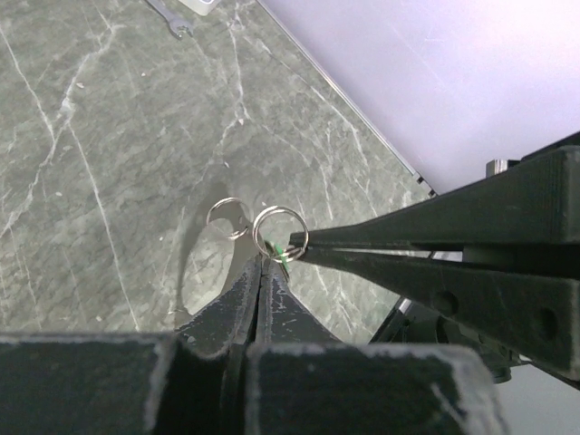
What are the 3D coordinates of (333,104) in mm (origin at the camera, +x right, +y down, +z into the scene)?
(69, -179, 623)

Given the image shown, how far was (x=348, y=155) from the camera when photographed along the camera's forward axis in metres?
0.591

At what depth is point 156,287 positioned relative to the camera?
38.8cm

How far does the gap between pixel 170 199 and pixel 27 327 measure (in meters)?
0.181

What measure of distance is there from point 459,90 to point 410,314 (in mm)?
335

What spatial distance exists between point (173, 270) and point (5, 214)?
0.161 meters

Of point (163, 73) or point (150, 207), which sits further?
point (163, 73)

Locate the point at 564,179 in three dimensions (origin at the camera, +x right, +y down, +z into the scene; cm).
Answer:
(6.1, -0.8, 8.8)

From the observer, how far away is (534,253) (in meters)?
0.103

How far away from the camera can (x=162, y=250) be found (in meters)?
0.405

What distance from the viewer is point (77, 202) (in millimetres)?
385

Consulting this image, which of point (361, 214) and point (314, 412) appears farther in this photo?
point (361, 214)

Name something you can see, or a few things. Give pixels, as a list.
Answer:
- keyring (280,231)

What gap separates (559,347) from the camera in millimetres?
87

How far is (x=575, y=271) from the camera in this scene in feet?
0.311

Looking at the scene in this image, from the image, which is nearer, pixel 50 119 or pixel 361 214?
pixel 50 119

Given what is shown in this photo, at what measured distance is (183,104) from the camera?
1.613 feet

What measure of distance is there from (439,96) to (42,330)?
0.590 meters
